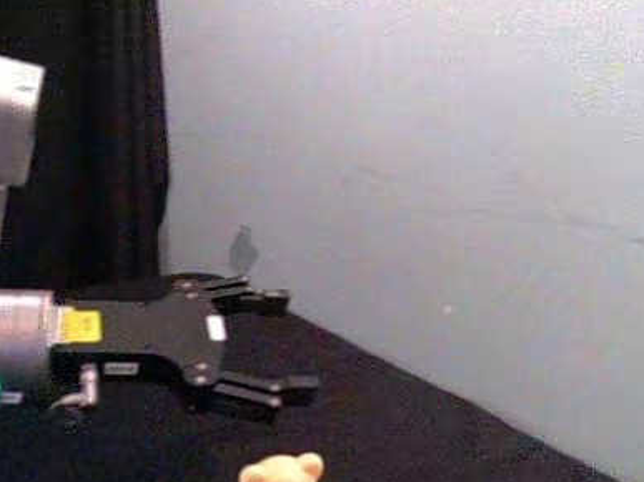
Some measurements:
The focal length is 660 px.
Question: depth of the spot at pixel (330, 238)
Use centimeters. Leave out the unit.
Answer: 72.5

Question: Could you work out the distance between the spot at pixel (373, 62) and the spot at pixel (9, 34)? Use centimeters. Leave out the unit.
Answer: 51.9

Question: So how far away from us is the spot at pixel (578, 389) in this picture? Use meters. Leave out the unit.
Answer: 0.521

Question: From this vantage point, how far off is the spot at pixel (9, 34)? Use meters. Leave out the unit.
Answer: 0.855

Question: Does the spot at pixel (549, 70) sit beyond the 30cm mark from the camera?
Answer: yes

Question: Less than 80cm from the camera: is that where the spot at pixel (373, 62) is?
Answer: yes

